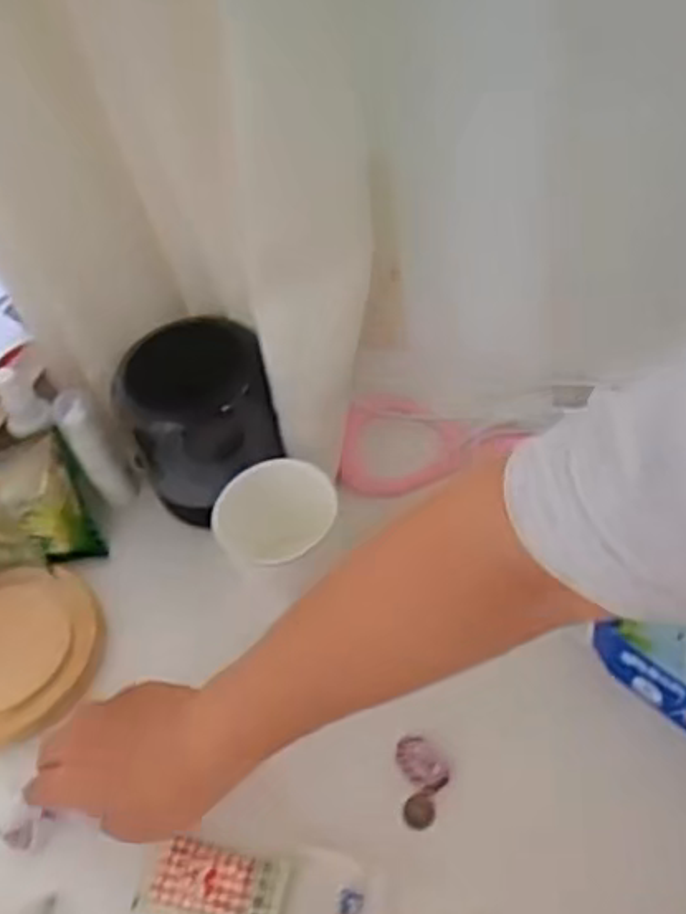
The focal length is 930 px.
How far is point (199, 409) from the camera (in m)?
0.579
